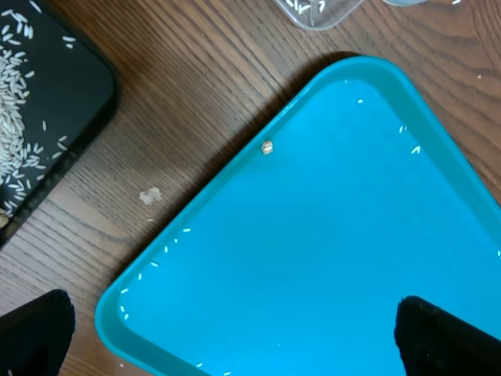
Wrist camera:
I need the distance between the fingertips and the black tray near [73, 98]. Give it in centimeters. ~17.9cm.
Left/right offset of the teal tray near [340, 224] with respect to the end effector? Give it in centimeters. Right: 8.6cm.
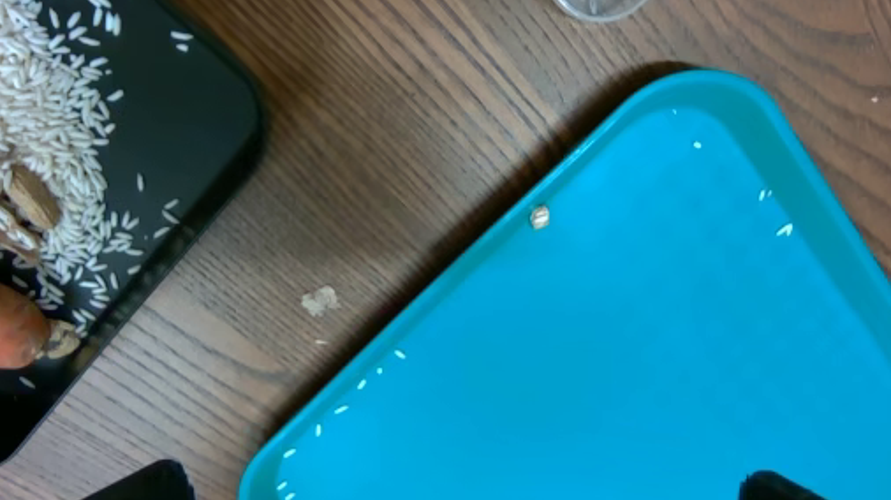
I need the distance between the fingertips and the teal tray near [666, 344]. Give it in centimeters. ~21.0cm.
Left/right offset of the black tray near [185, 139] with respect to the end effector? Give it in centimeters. Left: 10.4cm.
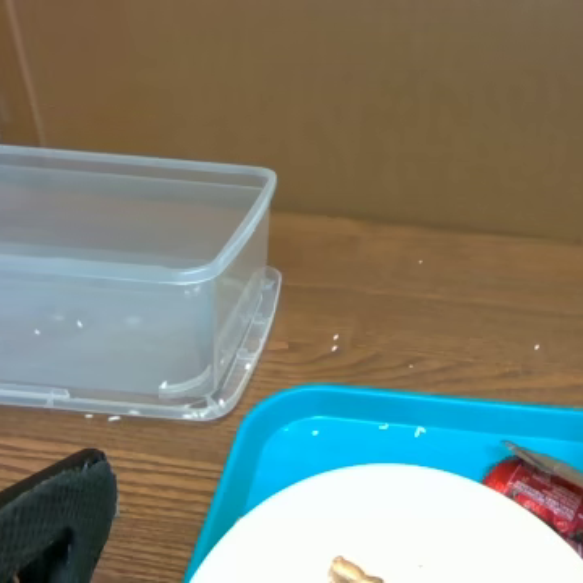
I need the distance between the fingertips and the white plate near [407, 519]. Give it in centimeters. ~18.5cm.
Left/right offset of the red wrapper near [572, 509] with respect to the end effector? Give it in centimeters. Right: 10.7cm.
